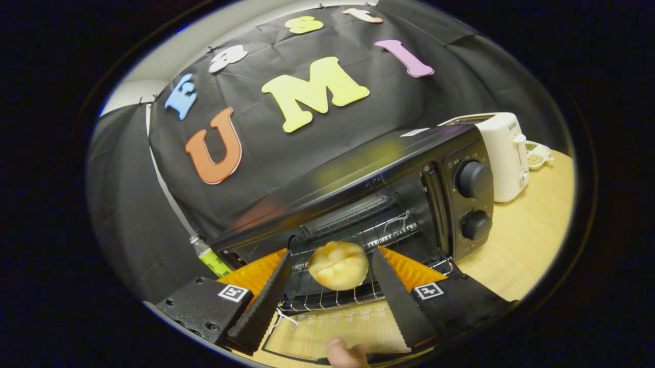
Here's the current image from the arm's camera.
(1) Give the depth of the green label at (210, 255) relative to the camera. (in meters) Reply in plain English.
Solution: Looking through the camera, the green label at (210, 255) is about 0.331 meters away.
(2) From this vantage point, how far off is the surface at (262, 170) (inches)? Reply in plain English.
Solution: Along the camera's viewing axis, the surface at (262, 170) is 21.6 inches out.
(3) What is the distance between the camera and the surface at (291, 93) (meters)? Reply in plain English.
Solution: Relative to the camera, the surface at (291, 93) sits at a depth of 0.512 meters.
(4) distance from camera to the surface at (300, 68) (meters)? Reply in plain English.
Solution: Seen from the camera, the surface at (300, 68) lies at a depth of 0.498 meters.
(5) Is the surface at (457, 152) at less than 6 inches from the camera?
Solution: Yes
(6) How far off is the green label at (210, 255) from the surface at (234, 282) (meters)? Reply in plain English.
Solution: The green label at (210, 255) lies at a distance from the surface at (234, 282) of about 0.389 meters.
